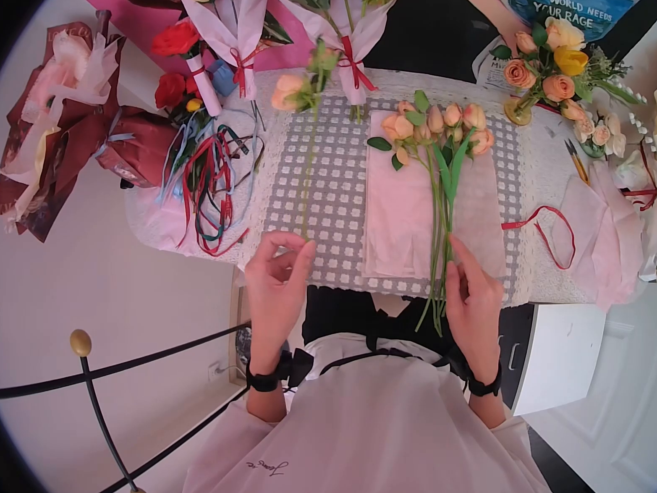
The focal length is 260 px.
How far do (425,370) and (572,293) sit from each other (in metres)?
0.333

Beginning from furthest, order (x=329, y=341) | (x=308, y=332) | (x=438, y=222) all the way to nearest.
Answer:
(x=308, y=332) > (x=329, y=341) > (x=438, y=222)

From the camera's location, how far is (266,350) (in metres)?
0.287

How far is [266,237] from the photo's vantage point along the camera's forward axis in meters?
0.290

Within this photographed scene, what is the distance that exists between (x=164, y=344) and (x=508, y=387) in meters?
2.190

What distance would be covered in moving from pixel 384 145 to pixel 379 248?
0.157m

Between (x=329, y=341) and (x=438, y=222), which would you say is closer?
(x=438, y=222)

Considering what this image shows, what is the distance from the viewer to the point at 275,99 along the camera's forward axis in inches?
10.58

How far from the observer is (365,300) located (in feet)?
2.542

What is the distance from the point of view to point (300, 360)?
33.5cm

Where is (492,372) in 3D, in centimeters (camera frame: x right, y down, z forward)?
(21.8, 17.3, 26.6)

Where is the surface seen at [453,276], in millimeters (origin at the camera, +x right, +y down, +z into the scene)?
(160, 39, 303)

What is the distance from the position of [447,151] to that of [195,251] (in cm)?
45.6

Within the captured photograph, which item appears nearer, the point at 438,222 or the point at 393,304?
the point at 438,222

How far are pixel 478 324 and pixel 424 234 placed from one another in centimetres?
14.9

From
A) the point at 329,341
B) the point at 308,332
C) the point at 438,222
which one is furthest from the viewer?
the point at 308,332

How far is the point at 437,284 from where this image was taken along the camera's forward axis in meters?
0.342

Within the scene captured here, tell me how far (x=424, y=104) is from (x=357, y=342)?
52.0 centimetres

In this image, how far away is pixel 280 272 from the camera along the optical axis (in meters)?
0.315

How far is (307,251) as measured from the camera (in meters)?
0.296

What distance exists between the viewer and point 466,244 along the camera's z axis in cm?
33.1

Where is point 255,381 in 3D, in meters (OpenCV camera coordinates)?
(-0.103, 0.181, 0.306)
